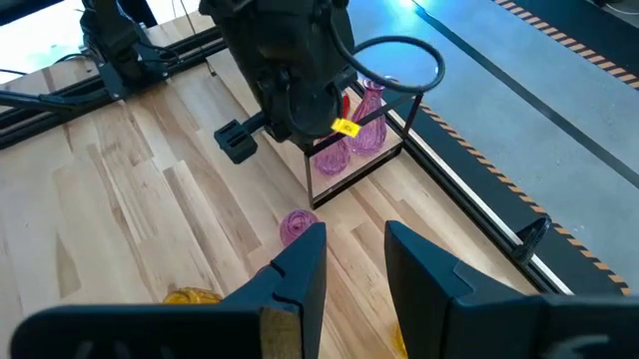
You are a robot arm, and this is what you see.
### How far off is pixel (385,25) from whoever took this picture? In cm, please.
About 212.0 cm from the camera.

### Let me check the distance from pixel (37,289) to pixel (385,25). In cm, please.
Approximately 217.3 cm.

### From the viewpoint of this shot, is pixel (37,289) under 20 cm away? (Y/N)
N

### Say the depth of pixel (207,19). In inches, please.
It's roughly 31.4 in from the lens.

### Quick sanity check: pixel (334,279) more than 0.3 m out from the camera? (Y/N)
Y

